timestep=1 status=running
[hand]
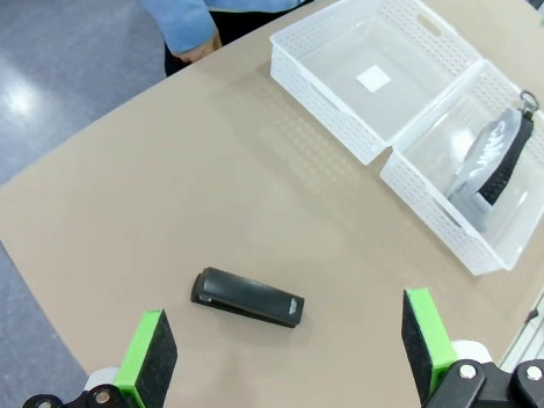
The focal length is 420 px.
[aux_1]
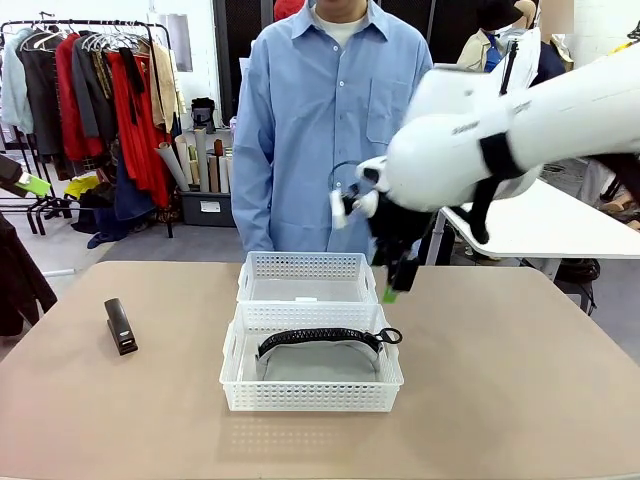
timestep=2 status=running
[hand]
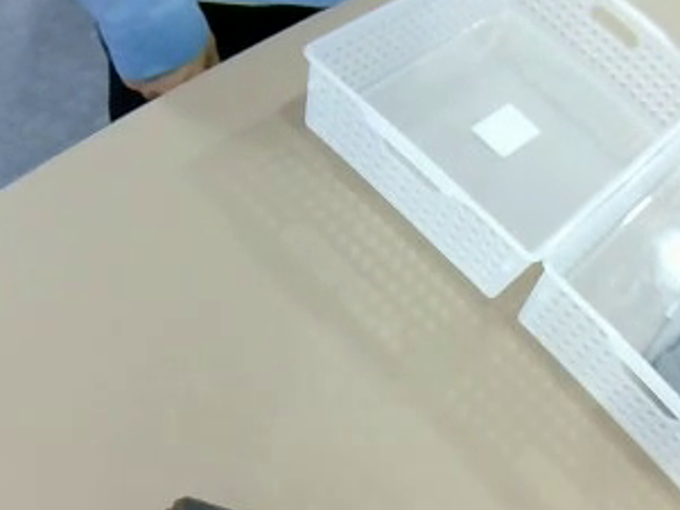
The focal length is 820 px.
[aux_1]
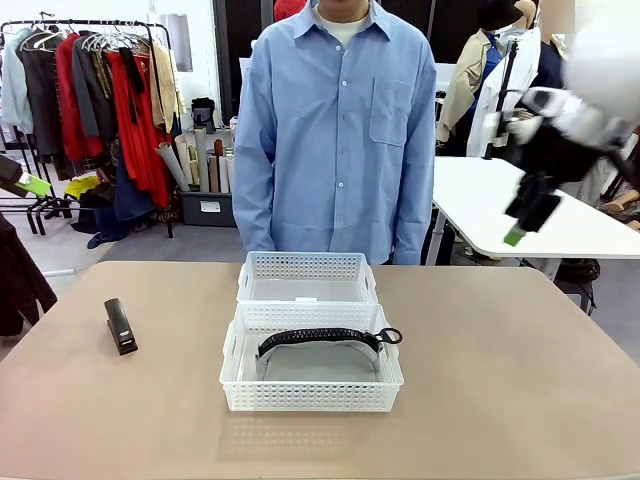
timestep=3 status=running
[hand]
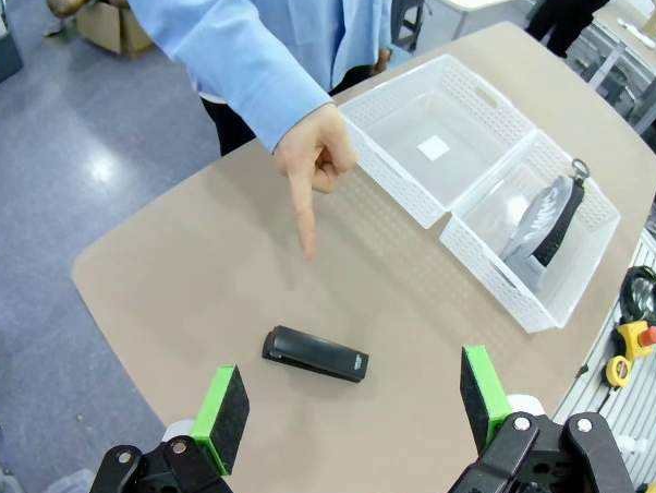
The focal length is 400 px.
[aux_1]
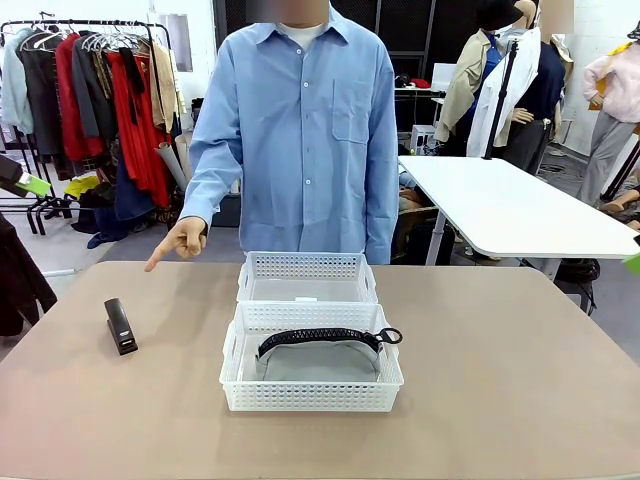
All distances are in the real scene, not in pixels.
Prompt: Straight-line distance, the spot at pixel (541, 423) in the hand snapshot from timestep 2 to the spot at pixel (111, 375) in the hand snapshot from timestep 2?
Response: 27.9 cm

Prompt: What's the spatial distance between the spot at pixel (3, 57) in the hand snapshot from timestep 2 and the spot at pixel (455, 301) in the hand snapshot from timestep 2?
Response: 155.6 cm

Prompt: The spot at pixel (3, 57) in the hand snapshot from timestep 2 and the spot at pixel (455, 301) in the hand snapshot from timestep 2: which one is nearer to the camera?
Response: the spot at pixel (455, 301) in the hand snapshot from timestep 2

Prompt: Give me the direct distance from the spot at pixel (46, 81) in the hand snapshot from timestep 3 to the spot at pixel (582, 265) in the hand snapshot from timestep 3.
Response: 260.4 cm

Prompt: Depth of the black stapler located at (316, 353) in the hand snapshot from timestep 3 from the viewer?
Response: 41.0 cm

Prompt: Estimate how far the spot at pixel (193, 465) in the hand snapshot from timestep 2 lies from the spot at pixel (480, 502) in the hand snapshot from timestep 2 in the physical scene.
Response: 17.8 cm

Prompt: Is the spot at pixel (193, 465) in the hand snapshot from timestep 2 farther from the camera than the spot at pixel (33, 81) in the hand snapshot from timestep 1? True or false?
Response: false

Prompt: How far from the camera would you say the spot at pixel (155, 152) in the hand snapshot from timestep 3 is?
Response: 163.1 cm

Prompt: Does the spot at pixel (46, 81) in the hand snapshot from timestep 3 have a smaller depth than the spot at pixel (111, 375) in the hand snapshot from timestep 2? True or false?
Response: false

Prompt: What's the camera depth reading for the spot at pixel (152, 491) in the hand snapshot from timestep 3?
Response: 8.4 cm

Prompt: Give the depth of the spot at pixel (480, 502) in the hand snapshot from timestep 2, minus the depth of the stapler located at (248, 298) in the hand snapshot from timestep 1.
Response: 7.3 cm

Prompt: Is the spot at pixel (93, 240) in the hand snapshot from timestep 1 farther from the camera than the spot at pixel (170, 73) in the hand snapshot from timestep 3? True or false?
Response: false

